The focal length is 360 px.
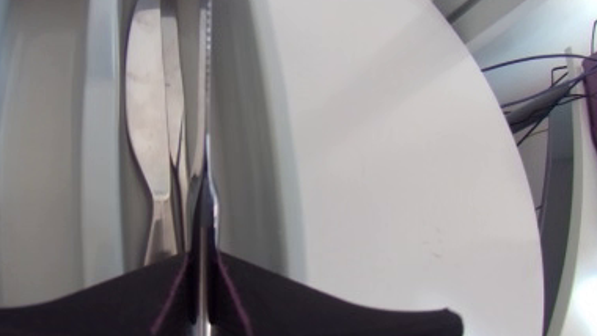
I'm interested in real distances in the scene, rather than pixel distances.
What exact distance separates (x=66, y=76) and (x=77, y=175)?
51 mm

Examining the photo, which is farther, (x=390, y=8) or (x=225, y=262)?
(x=390, y=8)

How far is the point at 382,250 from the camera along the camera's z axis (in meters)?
0.203

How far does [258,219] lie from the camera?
0.130 meters

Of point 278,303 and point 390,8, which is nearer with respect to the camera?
point 278,303

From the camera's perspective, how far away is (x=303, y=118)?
0.660 ft

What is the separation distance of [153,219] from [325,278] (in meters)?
0.093

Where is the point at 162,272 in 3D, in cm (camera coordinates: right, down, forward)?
(-2.8, 2.2, 6.9)

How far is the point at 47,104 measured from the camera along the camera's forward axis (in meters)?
0.132

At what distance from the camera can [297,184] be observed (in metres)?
0.124

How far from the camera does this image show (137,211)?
14.2cm

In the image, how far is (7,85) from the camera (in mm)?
124

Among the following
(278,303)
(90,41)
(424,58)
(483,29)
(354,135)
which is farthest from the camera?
(483,29)

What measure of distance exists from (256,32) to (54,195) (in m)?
0.109

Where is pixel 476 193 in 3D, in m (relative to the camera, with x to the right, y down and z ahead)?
(0.146, 0.020, 0.263)

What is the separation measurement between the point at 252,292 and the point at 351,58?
201 mm

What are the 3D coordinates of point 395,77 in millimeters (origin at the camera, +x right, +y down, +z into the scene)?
(73, -64, 250)

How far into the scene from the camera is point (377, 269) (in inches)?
7.80

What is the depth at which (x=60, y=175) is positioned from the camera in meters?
0.127

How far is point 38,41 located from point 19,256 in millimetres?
108

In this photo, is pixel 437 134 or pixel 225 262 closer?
pixel 225 262

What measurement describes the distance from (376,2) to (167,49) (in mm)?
188

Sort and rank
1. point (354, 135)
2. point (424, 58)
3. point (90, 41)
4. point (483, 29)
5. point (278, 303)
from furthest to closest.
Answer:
point (483, 29)
point (424, 58)
point (354, 135)
point (90, 41)
point (278, 303)
